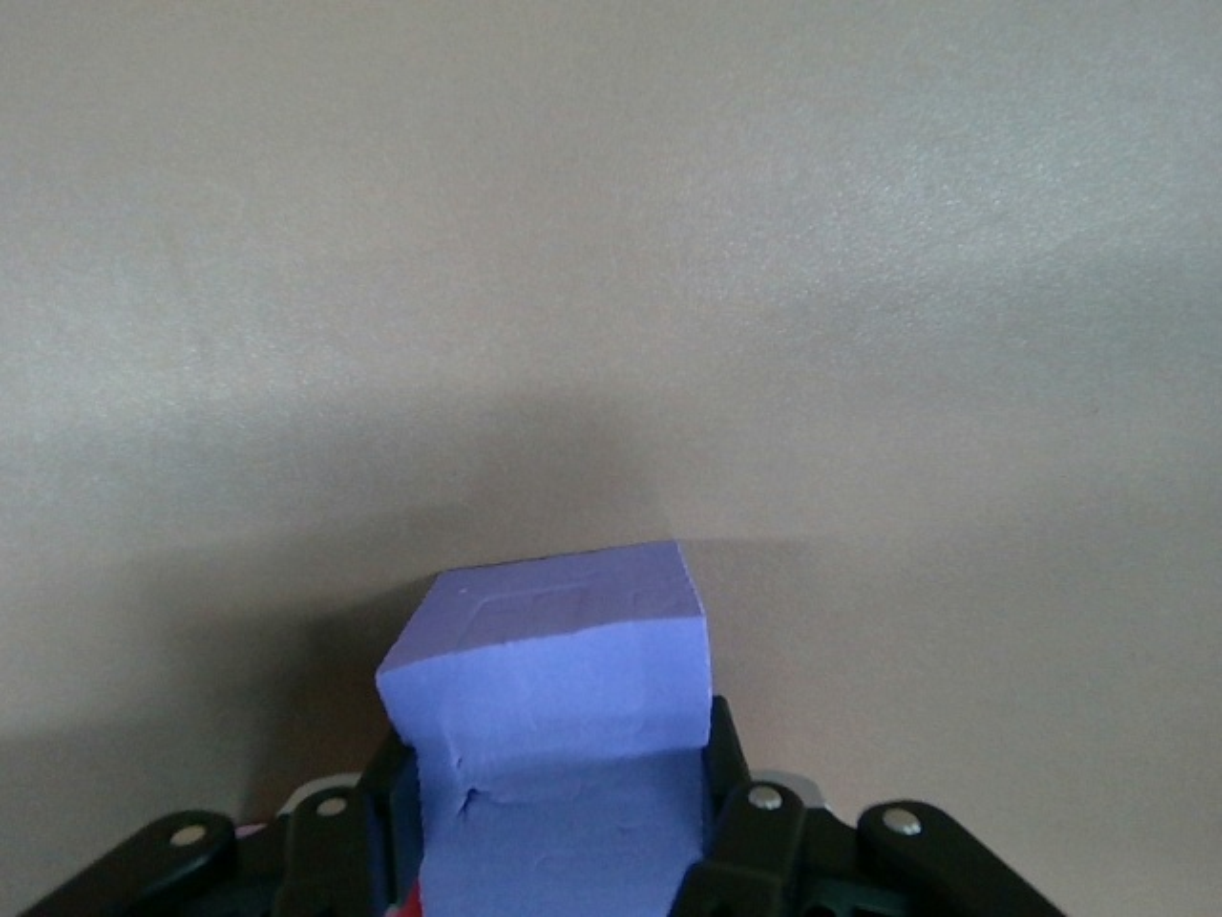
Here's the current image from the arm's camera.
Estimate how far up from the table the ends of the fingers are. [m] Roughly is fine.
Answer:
The fingertips are 0.03 meters off the table.
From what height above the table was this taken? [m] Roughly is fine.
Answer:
The lens's height over the table is 0.18 meters.
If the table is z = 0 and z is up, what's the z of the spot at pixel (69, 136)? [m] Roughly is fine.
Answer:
Relative to the table, the height of the spot at pixel (69, 136) is 0.00 meters.
